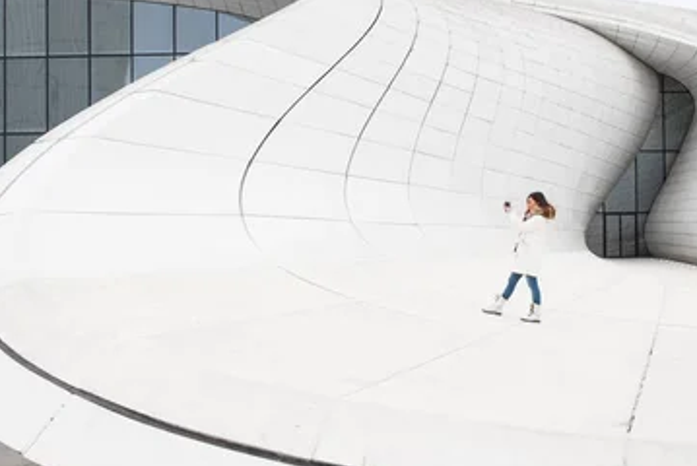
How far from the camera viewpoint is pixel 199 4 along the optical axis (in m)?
25.1

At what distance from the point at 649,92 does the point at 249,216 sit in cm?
1635

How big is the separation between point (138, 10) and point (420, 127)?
633 inches

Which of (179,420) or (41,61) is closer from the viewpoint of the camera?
(179,420)

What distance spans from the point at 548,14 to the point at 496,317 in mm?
14962

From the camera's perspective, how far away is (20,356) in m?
5.13

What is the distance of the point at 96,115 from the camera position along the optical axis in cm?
817

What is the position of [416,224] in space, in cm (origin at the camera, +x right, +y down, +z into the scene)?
(113, -15, 1235)

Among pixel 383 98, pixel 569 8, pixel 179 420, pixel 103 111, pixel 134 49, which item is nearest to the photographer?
pixel 179 420

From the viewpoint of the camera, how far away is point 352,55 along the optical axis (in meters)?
12.2

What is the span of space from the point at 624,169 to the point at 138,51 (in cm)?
1640

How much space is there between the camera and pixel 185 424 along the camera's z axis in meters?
4.39

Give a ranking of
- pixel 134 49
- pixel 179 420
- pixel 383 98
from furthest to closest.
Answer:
1. pixel 134 49
2. pixel 383 98
3. pixel 179 420

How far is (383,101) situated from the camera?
12457mm

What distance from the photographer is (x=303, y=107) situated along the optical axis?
10655 millimetres

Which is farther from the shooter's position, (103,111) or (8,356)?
(103,111)

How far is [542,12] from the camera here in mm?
20028

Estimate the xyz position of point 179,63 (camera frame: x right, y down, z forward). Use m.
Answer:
(-2.18, -2.21, 9.71)

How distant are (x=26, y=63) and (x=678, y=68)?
2098 cm

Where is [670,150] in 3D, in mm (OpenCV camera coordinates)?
(10302, -2645, 23665)

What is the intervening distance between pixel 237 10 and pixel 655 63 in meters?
13.4

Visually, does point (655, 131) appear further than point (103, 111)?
Yes

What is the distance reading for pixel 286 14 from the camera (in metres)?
12.0
